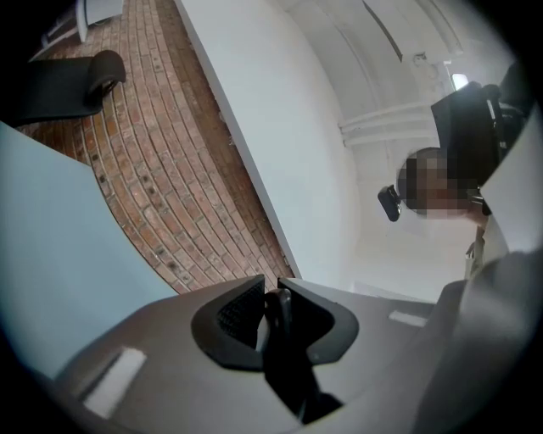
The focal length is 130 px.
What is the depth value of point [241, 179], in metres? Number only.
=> 0.712
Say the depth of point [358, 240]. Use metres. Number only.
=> 1.936
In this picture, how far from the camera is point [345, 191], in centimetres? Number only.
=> 134.4
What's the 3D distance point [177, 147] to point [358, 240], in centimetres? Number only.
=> 252.7
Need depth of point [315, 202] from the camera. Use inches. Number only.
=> 37.1
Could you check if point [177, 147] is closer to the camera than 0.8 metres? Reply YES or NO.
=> YES
